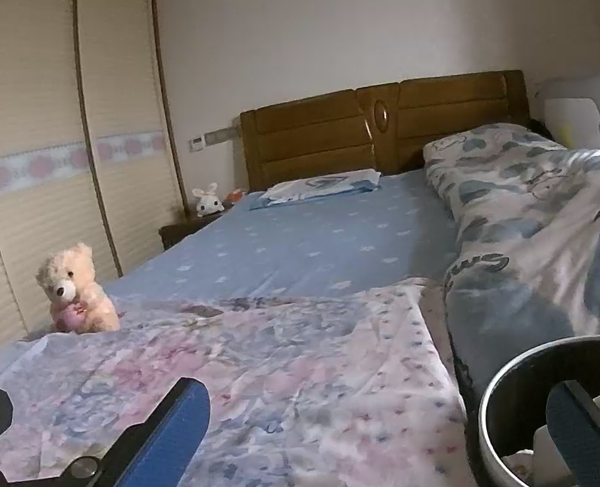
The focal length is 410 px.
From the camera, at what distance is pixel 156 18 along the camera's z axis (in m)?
2.583

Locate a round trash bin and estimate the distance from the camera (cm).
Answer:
(505, 445), 27.1 cm

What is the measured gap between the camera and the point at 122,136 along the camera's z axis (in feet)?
7.557

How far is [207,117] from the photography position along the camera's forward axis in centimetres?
267.5

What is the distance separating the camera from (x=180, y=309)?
0.862 m

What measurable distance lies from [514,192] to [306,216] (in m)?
0.907

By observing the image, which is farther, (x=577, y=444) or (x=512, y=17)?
(x=512, y=17)

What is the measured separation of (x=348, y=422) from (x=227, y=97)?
261.3 centimetres

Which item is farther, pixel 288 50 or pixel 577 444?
pixel 288 50

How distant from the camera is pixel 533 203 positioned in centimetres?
79.4

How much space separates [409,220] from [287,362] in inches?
36.84

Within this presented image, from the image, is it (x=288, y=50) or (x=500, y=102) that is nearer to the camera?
(x=500, y=102)

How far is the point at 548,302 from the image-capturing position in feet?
1.243

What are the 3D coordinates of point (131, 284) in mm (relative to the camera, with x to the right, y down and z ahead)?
(-535, 119, 1193)

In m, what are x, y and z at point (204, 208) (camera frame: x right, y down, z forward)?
(-0.606, -0.219, 2.503)

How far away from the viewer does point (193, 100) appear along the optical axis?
8.781 ft

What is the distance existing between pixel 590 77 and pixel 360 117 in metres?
1.365

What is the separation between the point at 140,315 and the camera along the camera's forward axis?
0.857m
